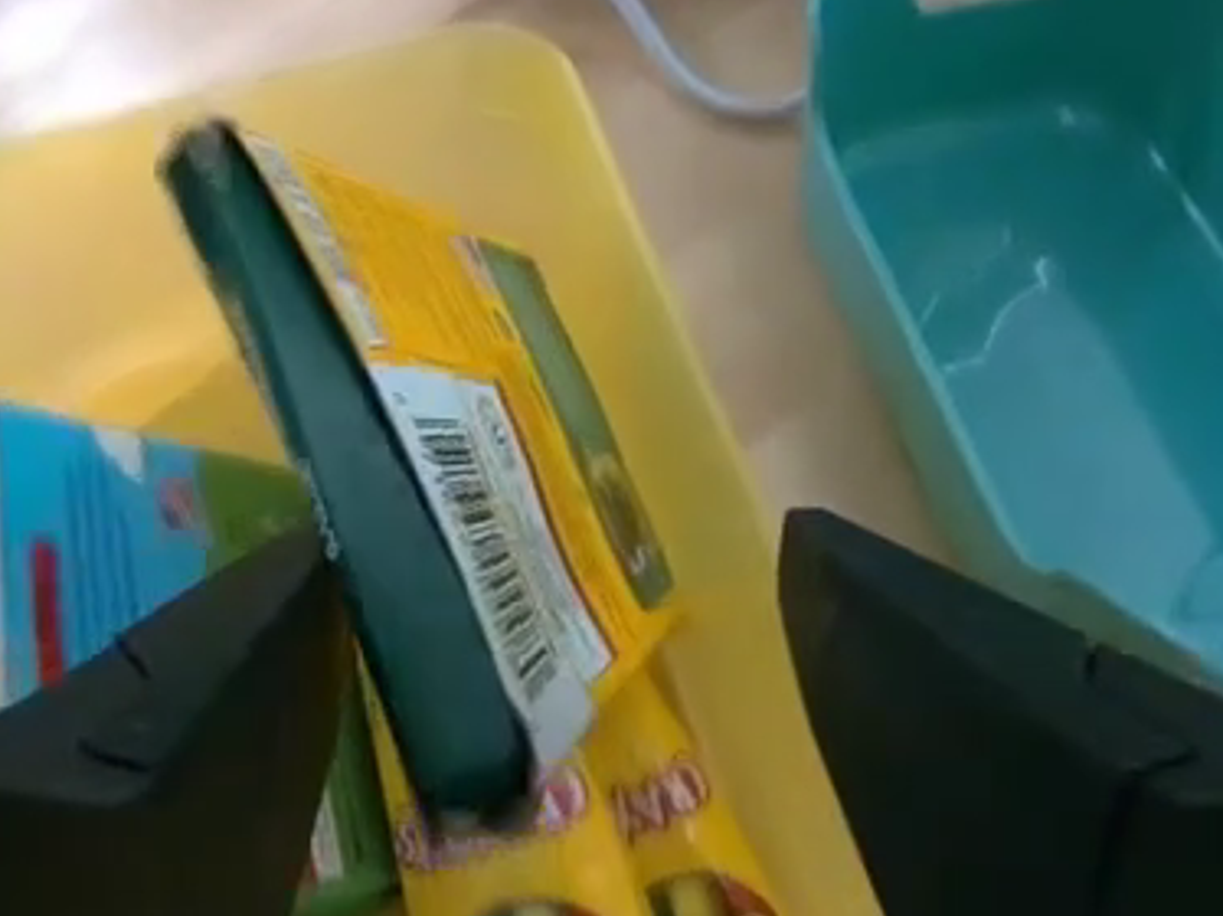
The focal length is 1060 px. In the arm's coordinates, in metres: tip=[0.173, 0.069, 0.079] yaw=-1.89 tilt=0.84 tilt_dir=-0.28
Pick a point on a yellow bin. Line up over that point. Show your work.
Yellow bin: pixel (27, 289)
Going straight down, the gripper lands at: (558, 715)
Offset right in the picture ≈ -0.122 m
Offset up in the picture ≈ 0.097 m
Picture right, in the arm's axes = (cos(yaw), sin(yaw)) = (cos(-1.89), sin(-1.89)) = (-0.314, -0.949)
Picture up, in the arm's axes = (-sin(yaw), cos(yaw)) = (0.949, -0.314)
Move = offset right * picture right + offset up * picture up = -0.122 * (-0.314, -0.949) + 0.097 * (0.949, -0.314) = (0.130, 0.085) m
Target = tip + move = (0.173, 0.069) + (0.130, 0.085) = (0.303, 0.154) m
Distance to move = sqrt(0.130^2 + 0.085^2) = 0.155 m
Lined up already (within 0.02 m)? 0.155 >= 0.02, so no
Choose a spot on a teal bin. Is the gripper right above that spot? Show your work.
Teal bin: pixel (1162, 155)
Going straight down, the gripper lands at: (558, 715)
Offset right in the picture ≈ 0.144 m
Offset up in the picture ≈ 0.122 m
Picture right, in the arm's axes = (cos(yaw), sin(yaw)) = (cos(-1.89), sin(-1.89)) = (-0.314, -0.949)
Picture up, in the arm's axes = (-sin(yaw), cos(yaw)) = (0.949, -0.314)
Move = offset right * picture right + offset up * picture up = 0.144 * (-0.314, -0.949) + 0.122 * (0.949, -0.314) = (0.071, -0.175) m
Target = tip + move = (0.173, 0.069) + (0.071, -0.175) = (0.244, -0.106) m
Distance to move = sqrt(0.071^2 + (-0.175)^2) = 0.189 m
Lined up (within 0.02 m)? 0.189 >= 0.02, so no
